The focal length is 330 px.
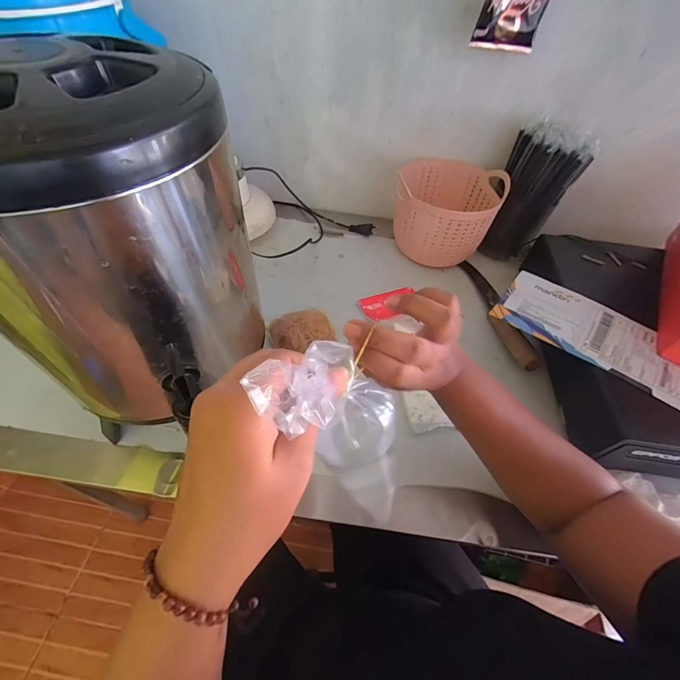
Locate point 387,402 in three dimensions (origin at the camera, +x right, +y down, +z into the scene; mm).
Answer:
(32, 42, 223)

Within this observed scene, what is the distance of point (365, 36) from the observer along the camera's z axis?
49.8 centimetres

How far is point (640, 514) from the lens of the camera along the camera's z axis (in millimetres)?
280

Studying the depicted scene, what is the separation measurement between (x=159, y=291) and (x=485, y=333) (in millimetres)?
466

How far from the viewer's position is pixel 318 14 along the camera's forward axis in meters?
0.489

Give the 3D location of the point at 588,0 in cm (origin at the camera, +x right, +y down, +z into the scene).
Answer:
(34.5, -47.1, 46.2)

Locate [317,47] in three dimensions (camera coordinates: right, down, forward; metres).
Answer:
(-0.034, -0.455, 0.519)

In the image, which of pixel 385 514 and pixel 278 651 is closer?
pixel 385 514

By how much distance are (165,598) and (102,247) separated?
21.2cm

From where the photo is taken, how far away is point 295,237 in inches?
25.52

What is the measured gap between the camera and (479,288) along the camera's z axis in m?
0.600

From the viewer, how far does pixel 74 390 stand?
307mm

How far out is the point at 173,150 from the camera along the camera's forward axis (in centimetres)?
22.8

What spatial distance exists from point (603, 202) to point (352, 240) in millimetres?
528

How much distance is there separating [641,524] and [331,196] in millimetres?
687

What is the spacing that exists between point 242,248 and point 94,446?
29.2cm

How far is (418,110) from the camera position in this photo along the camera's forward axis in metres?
0.559

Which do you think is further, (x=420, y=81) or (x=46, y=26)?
(x=420, y=81)

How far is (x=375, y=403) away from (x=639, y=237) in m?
0.804

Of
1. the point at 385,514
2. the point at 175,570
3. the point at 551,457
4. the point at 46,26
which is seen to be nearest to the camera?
the point at 175,570

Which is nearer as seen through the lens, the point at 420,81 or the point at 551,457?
the point at 551,457

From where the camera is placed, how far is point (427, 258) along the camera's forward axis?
59.5 cm

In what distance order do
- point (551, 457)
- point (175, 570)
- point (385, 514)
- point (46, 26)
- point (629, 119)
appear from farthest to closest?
1. point (629, 119)
2. point (46, 26)
3. point (551, 457)
4. point (385, 514)
5. point (175, 570)
